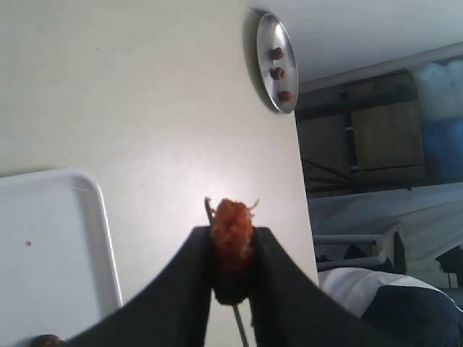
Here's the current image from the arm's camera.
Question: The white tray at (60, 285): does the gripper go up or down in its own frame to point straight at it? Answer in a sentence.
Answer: Move the gripper down.

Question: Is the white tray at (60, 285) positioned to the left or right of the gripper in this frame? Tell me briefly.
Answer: Looks like left.

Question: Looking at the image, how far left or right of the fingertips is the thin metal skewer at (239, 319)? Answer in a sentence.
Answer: It comes to 1.1 cm right.

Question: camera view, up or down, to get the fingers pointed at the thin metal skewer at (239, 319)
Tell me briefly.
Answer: Down in the wrist-cam view.

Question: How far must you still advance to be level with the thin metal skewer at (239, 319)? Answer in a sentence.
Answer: That'd be 30.0 cm.

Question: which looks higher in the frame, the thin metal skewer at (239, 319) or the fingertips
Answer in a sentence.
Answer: In the frame, the fingertips appear higher than the thin metal skewer at (239, 319).

